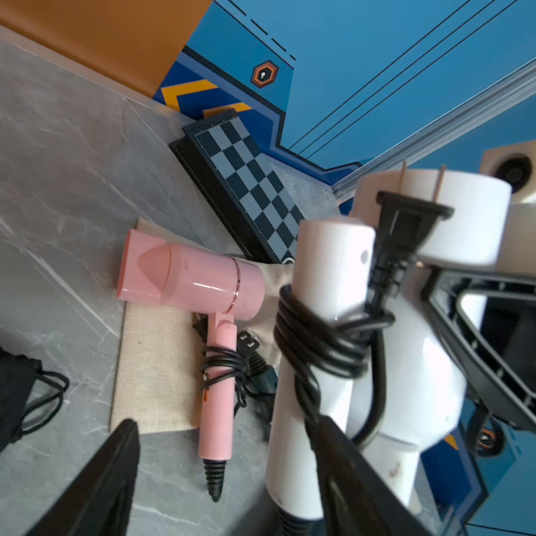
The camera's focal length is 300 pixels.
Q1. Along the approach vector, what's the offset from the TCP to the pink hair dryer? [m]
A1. Counting only the direction the gripper points, the pink hair dryer is ahead of the jaw tips by 0.196 metres.

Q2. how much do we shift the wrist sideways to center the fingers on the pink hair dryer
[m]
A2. I need to move sideways to line up with the pink hair dryer, and the move is 0.048 metres left.

